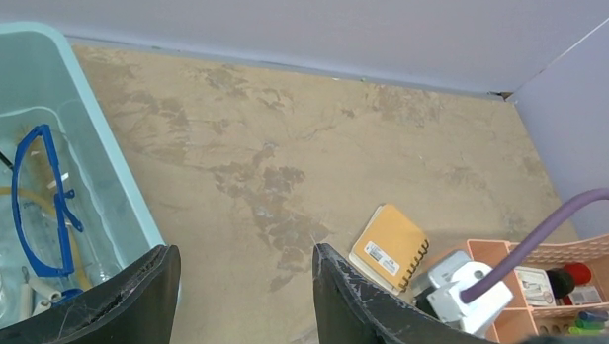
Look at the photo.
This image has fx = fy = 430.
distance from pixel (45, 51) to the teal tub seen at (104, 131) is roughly 10.9cm
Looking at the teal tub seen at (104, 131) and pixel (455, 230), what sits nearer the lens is the teal tub seen at (104, 131).
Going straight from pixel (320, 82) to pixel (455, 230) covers 30.5cm.
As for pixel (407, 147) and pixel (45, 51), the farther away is pixel (407, 147).
